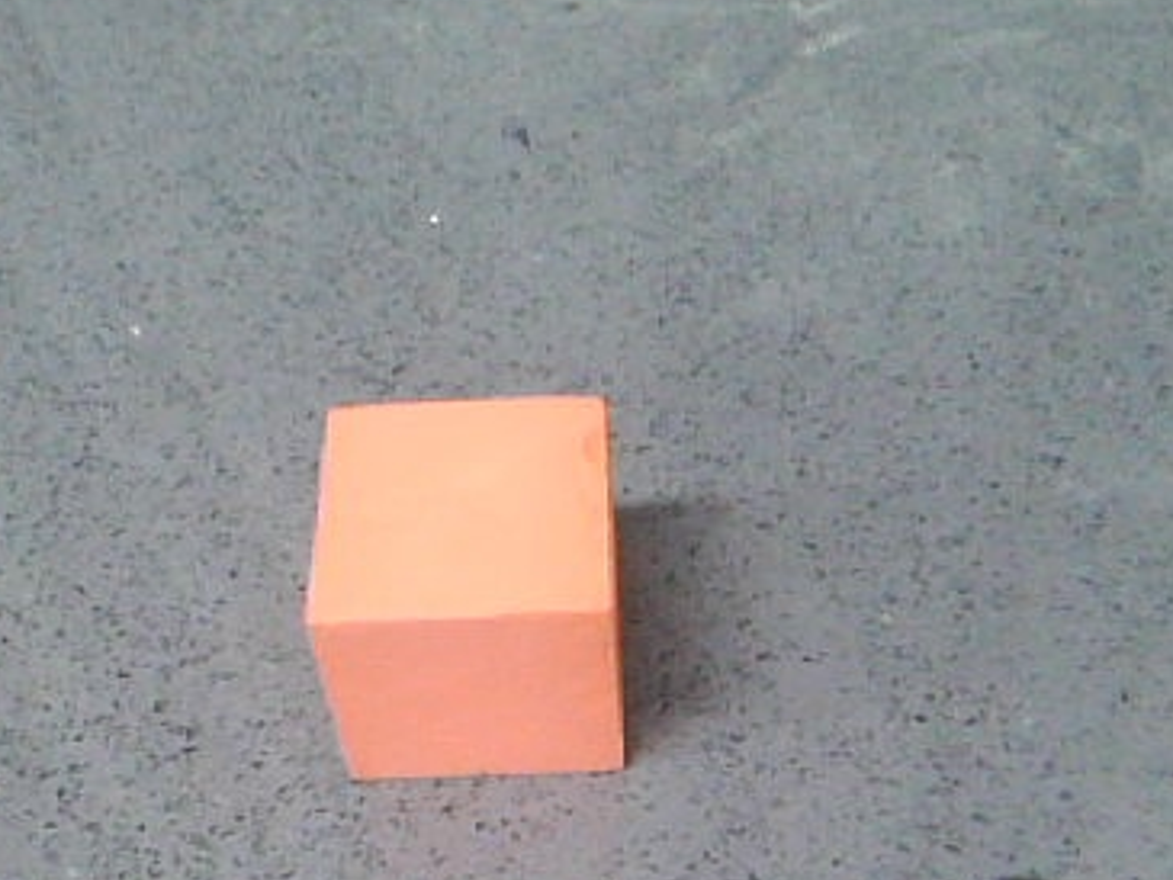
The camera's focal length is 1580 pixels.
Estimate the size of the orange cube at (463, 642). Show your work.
Real size ≈ 8.0 cm
Edges: (453, 404), (469, 773)
Apparent size = √((469 - 453)² + (773 - 404)²) = 369 px
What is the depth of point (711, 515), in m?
0.393
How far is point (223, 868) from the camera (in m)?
0.341
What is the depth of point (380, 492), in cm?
32.4
